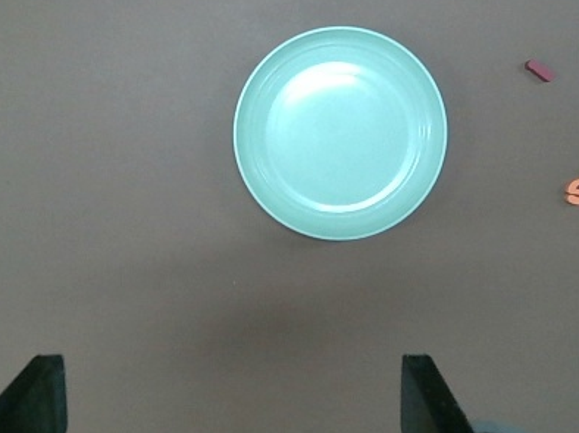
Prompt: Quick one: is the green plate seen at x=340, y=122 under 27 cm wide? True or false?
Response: True.

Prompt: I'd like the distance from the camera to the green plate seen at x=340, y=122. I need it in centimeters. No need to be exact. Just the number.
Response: 54

